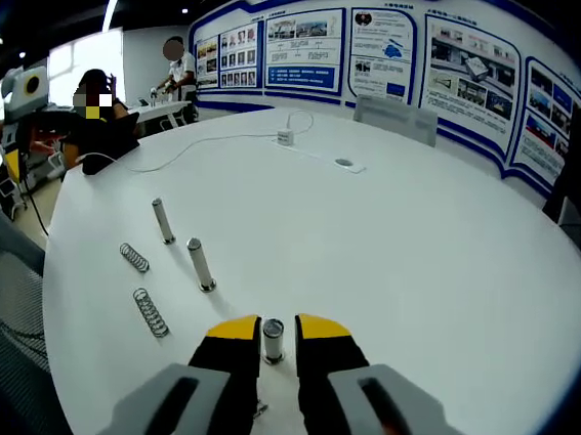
Can you see whether the spot at column 429, row 94 or the spot at column 385, row 242 is farther from the camera?
The spot at column 429, row 94.
So how far away from us is the spot at column 308, row 300 in this picture?
18.7 centimeters.
What distance is the spot at column 405, row 121 from the camera at?
84.8 centimeters.
What depth does the camera see the spot at column 443, row 345 at?
13.9 centimeters.
Need the farther of the spot at column 373, row 198 and the spot at column 217, row 145 from the camera.
The spot at column 217, row 145.
How long would a straight line from the spot at column 373, row 198 to the spot at column 217, row 145 be?
41.0 centimeters.
Straight-line distance, the spot at column 308, row 300 to the spot at column 429, row 94?
209.4 centimeters.
